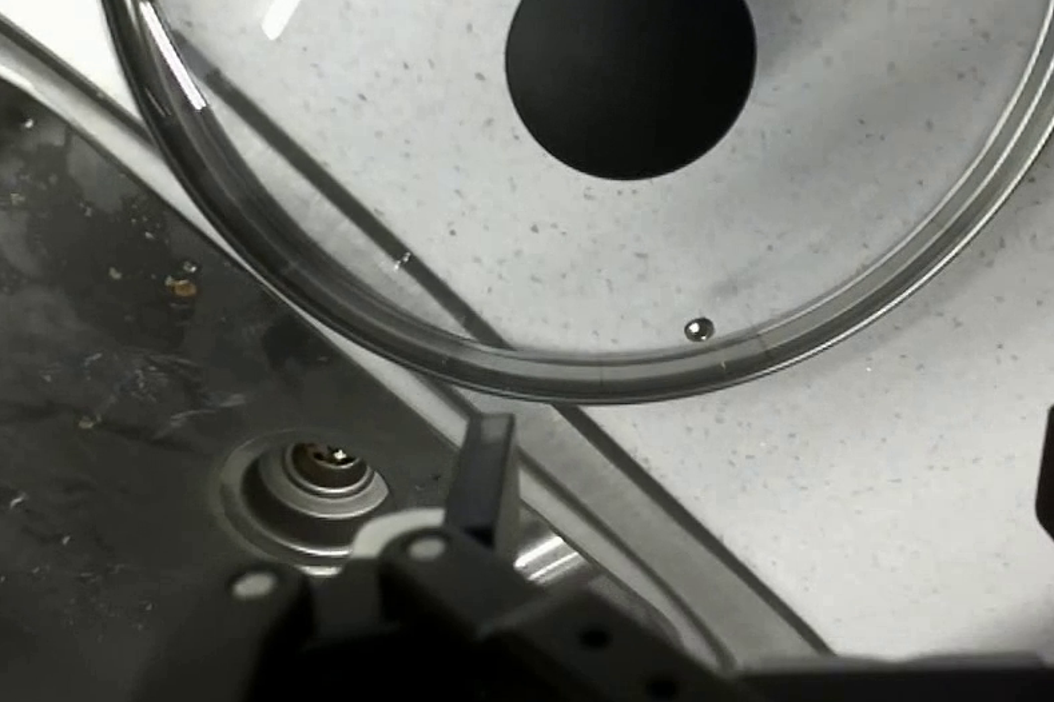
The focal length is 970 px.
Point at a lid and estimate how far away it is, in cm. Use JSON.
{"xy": [596, 120], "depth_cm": 23.3}
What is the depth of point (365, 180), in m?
0.314
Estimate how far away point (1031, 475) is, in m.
0.400
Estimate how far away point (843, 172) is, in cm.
31.9
